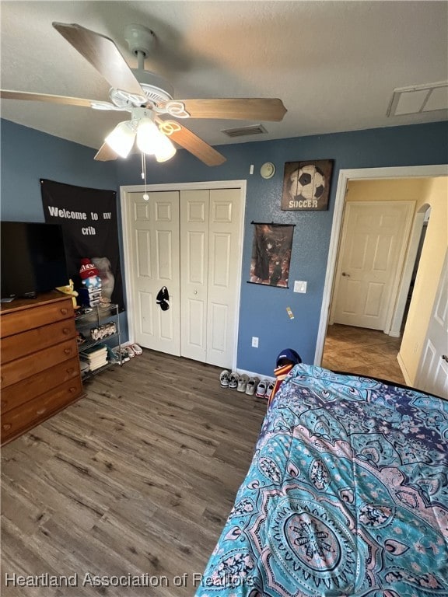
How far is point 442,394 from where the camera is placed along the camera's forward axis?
172cm

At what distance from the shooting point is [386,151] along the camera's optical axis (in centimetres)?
201

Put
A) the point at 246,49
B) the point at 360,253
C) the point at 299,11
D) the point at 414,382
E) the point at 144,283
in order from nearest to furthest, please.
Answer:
the point at 299,11 → the point at 246,49 → the point at 414,382 → the point at 144,283 → the point at 360,253

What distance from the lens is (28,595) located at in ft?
3.87

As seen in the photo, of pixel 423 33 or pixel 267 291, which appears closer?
pixel 423 33

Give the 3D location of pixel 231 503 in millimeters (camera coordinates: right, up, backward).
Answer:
(46, -1277, -1593)

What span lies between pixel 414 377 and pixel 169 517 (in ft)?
7.87

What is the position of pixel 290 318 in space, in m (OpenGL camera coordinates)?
(0.68, -0.20, -2.60)

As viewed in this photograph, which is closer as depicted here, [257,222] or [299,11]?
[299,11]

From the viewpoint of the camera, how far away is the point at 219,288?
9.65ft

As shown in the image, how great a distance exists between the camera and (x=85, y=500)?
1580 mm

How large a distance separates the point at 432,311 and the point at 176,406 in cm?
244

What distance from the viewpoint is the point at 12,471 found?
175 cm

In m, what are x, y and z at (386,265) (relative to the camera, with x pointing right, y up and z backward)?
(2.70, 0.55, -4.25)

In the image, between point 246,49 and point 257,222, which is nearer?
point 246,49

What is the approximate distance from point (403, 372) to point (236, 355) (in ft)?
6.89

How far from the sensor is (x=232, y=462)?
6.15 ft

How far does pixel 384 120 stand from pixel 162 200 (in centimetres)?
221

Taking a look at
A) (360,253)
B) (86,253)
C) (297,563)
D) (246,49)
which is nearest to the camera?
(297,563)

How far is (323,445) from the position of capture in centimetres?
117

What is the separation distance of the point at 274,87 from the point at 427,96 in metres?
0.92

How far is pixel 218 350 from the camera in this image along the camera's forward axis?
10.2 feet

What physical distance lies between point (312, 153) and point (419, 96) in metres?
0.81
